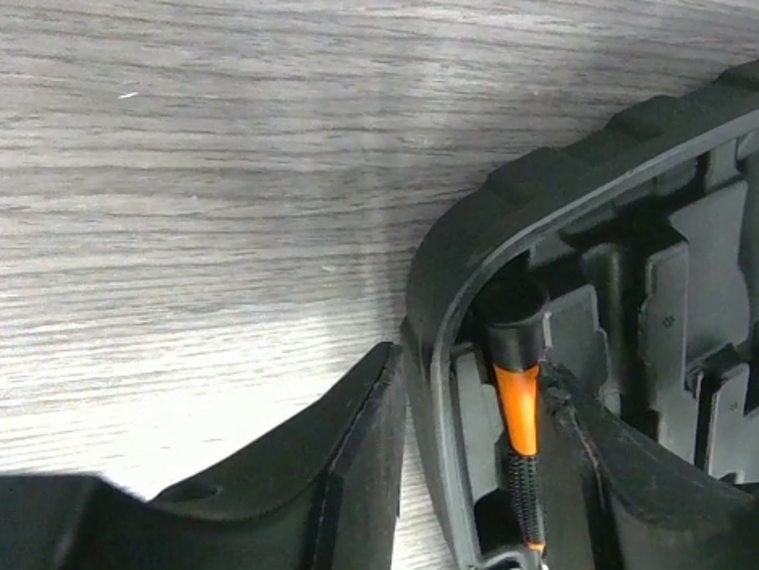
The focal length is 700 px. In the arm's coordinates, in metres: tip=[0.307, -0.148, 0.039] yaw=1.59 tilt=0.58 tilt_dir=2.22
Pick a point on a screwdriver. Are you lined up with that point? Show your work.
Screwdriver: at (513, 300)
Spot straight below the gripper: (464, 364)
Offset right in the picture ≈ 0.011 m
Offset up in the picture ≈ 0.014 m
Picture right, in the arm's axes = (cos(yaw), sin(yaw)) = (cos(1.59), sin(1.59)) = (-0.019, 1.000)
Picture up, in the arm's axes = (-sin(yaw), cos(yaw)) = (-1.000, -0.019)
Move = offset right · picture right + offset up · picture up = 0.011 · (-0.019, 1.000) + 0.014 · (-1.000, -0.019) = (-0.014, 0.011) m
Target = tip + move = (0.307, -0.148) + (-0.014, 0.011) = (0.293, -0.137) m
Length of the move = √((-0.014)² + 0.011²) = 0.018 m
Lined up (within 0.02 m)? 0.018 < 0.02, so yes
